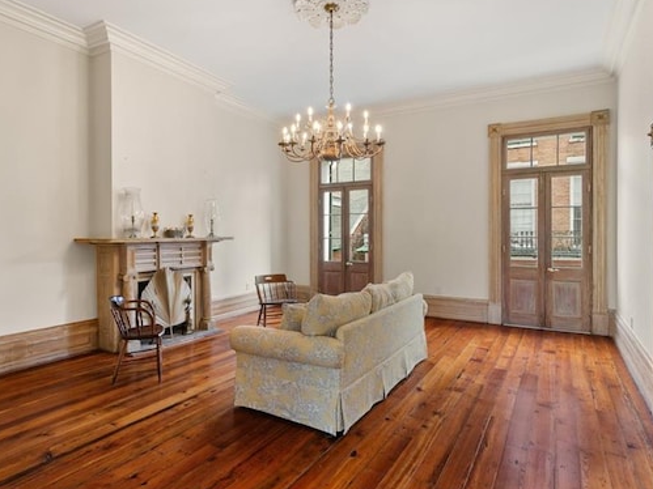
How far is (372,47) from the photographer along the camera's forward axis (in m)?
4.98

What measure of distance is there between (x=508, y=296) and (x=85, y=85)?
6451 mm

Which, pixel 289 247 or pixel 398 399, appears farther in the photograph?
pixel 289 247

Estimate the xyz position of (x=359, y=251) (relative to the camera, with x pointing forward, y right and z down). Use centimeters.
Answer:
(764, 59, 13)

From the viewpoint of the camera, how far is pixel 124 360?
4.48 meters

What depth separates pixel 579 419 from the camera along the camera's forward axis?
3271 millimetres

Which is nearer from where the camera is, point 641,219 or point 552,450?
point 552,450

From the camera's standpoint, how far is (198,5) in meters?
4.01

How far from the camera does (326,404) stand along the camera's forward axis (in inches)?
116

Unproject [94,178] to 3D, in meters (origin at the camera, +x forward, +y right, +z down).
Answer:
(4.82, -2.78, -0.79)

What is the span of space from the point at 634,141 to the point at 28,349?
6.66 metres

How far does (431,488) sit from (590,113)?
5627 mm

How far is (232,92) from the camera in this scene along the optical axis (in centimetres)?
655

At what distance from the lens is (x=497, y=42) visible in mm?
4899

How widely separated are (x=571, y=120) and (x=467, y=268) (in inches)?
100

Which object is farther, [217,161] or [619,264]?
[217,161]

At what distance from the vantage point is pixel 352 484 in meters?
2.37

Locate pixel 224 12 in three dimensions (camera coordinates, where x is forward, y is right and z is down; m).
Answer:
(4.13, -1.04, -2.37)

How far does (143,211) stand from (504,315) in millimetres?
5413

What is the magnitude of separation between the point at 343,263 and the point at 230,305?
2225mm

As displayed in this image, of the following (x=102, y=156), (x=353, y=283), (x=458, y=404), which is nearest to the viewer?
(x=458, y=404)

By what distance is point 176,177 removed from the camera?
566 centimetres

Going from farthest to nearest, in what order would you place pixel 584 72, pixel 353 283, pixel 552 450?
pixel 353 283
pixel 584 72
pixel 552 450
